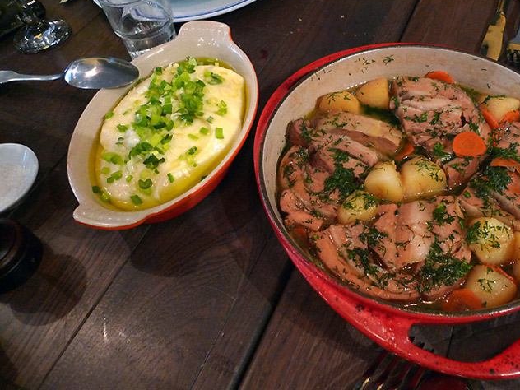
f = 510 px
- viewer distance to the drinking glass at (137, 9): 585 millimetres
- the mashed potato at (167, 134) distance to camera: 460 millimetres
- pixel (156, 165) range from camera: 442 millimetres
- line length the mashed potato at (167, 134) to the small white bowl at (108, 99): 85 millimetres
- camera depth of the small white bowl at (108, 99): 495 millimetres
